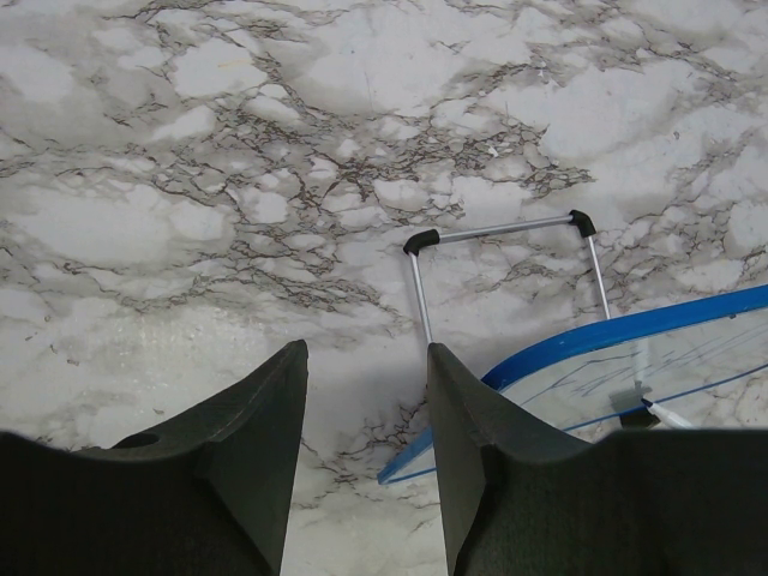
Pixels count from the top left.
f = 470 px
How far must the end effector move forward until its tips are level with the marker? Reply in plain English.
Answer: Looks like 0.070 metres.
left shift needed to align gripper with the marker? Return a boolean.
Answer: False
